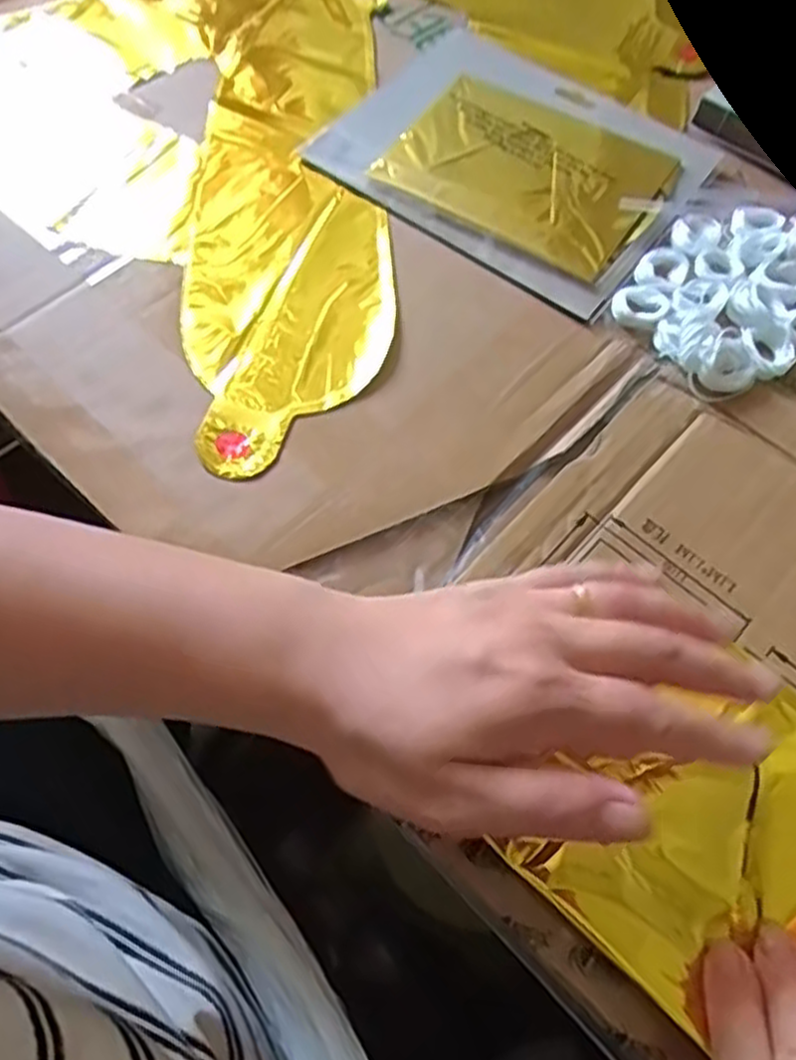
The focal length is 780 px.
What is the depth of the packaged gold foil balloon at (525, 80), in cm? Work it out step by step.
Endpoints: (379, 87), (653, 244)
Real size ≈ 18.7 cm
Size in the image = sqrt((653 - 379)^2 + (244 - 87)^2) = 316 px
Distance = focal length * real size / size in the image = 780 * 18.7 / 316 = 46.2 cm
